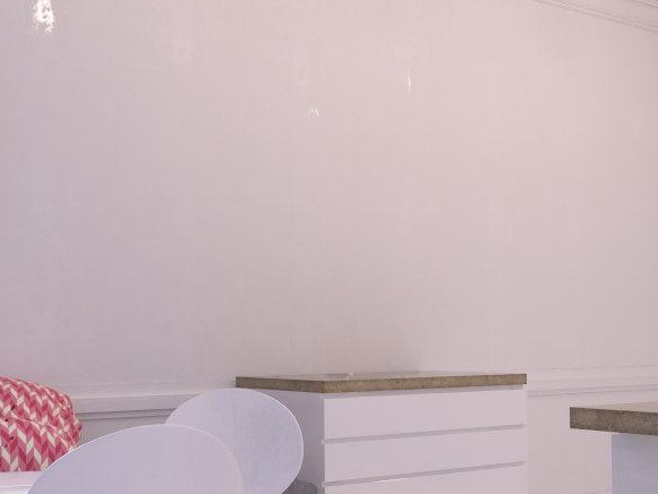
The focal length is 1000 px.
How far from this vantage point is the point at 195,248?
4.15 metres

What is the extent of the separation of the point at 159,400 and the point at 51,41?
144 centimetres

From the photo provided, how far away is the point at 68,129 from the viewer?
389 cm

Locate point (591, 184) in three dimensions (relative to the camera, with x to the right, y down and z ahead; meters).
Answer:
(1.45, -0.34, 5.57)

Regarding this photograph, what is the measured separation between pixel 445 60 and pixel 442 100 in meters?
0.20

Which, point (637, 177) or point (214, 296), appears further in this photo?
point (637, 177)

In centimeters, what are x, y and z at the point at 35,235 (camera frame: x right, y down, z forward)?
(-110, -4, 378)

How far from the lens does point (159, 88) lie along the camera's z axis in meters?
4.12

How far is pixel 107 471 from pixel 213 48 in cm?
286

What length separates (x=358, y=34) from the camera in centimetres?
473

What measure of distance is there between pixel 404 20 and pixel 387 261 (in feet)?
3.81

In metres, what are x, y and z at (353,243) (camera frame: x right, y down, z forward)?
(0.11, -0.02, 4.62)

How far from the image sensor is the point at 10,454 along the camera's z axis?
316cm

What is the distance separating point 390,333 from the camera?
4693mm

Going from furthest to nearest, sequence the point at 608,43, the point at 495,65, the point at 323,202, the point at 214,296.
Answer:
the point at 608,43 > the point at 495,65 > the point at 323,202 > the point at 214,296

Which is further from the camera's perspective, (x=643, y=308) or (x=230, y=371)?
(x=643, y=308)

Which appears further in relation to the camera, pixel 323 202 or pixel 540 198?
pixel 540 198

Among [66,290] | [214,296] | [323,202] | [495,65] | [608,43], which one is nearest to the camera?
[66,290]

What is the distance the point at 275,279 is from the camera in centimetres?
436

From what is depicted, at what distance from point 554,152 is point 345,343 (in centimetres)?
171

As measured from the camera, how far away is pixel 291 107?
4.48 metres

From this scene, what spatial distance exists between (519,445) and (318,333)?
1001mm

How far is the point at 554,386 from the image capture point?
5255mm
